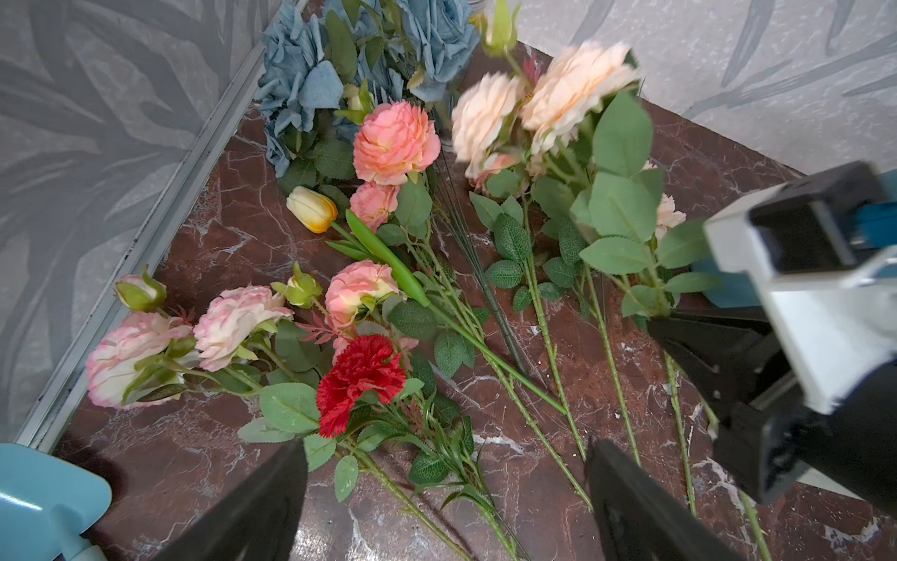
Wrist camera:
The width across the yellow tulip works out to 3.1 cm.
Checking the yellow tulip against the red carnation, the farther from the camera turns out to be the yellow tulip.
